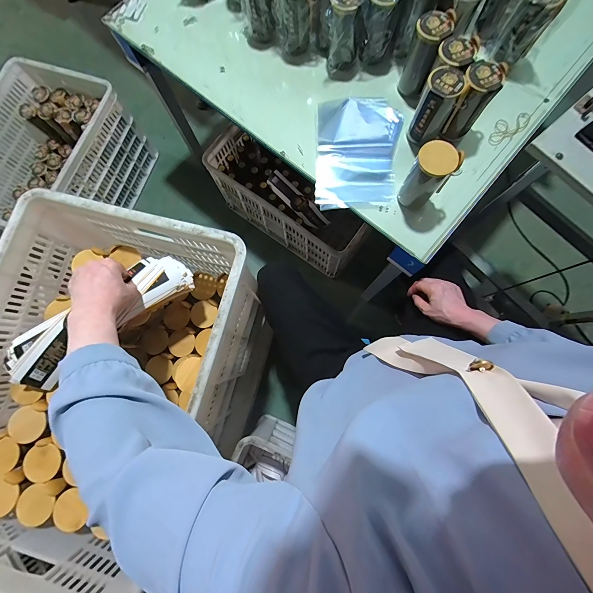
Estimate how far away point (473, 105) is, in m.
0.563
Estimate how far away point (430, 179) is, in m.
0.551
